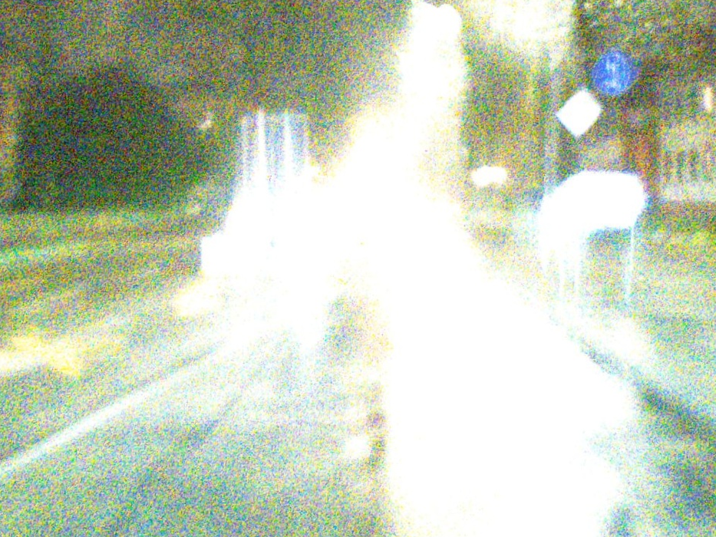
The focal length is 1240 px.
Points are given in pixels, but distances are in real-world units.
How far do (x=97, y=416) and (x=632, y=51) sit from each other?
41.2 ft

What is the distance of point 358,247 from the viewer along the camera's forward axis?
82.2 feet

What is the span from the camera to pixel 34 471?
7118 millimetres

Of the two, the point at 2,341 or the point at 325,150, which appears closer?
the point at 2,341

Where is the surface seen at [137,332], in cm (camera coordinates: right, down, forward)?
(-245, 67, 1387)

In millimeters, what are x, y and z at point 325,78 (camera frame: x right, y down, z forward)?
(-665, -3655, 24872)

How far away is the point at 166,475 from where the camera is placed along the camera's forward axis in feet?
23.8

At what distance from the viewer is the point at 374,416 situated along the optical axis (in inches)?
354

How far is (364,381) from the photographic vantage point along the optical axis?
1069 cm

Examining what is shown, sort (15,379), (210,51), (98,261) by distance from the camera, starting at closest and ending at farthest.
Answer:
(15,379) < (98,261) < (210,51)

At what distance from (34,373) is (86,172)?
1855 inches

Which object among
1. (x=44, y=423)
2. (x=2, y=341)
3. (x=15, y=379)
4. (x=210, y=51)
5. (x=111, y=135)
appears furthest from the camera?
(x=111, y=135)

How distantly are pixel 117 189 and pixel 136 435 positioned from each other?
49371 mm

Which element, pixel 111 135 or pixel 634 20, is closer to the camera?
pixel 634 20

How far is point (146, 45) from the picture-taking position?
42.3 m

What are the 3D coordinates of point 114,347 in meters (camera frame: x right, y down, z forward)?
(-2.40, 0.74, 12.35)

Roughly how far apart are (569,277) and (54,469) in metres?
14.5

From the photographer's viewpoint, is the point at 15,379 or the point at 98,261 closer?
the point at 15,379

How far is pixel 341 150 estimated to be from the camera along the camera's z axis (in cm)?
2492

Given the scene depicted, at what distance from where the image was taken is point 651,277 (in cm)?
1866

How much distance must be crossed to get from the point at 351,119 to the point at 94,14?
32183 millimetres

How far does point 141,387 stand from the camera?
10182mm

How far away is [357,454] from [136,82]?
54268mm
